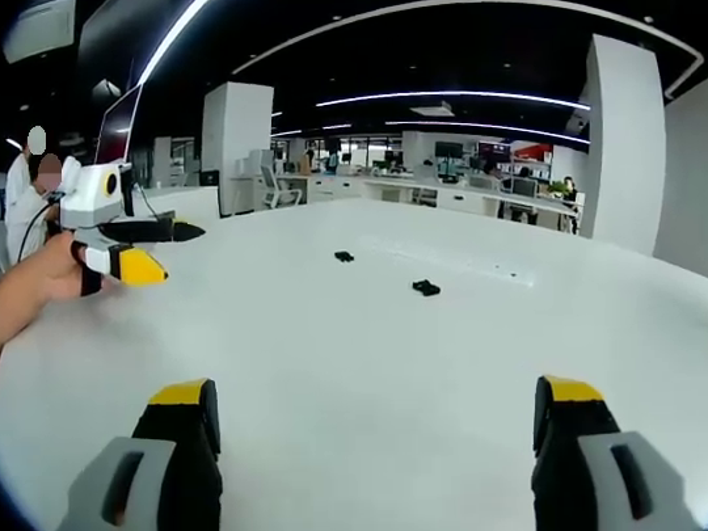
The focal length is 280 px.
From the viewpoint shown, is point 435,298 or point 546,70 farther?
point 546,70

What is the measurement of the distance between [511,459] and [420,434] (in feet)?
0.18

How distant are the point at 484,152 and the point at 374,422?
5.19 metres

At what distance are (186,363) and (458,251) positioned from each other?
0.43 meters

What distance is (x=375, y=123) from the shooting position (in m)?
4.97

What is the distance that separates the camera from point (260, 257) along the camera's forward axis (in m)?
0.40

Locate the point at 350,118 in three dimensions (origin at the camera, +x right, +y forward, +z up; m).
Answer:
(-0.111, 5.098, 3.005)

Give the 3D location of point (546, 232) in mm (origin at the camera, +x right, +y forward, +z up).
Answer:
(566, 671, 98)

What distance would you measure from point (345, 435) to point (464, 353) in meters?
0.12

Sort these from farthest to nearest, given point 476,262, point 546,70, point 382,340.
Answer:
point 546,70 > point 476,262 > point 382,340

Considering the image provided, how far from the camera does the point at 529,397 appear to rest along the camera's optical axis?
14.2 centimetres

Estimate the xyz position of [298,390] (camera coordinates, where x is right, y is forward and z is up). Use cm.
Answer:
(-3.7, 16.2, -8.0)

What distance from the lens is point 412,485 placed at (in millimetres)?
98

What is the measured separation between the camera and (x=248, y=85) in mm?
4027

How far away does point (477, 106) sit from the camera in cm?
443.2

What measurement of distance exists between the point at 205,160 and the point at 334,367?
18.507 ft

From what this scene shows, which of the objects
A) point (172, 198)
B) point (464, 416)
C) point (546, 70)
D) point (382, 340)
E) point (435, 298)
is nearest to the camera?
point (464, 416)

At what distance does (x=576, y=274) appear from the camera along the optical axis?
1.147ft

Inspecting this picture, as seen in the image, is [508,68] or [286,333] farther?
[508,68]

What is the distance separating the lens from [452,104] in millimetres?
4571

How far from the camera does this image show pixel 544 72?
240.3 centimetres

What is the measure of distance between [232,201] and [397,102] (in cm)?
363.7

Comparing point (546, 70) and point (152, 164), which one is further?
point (152, 164)
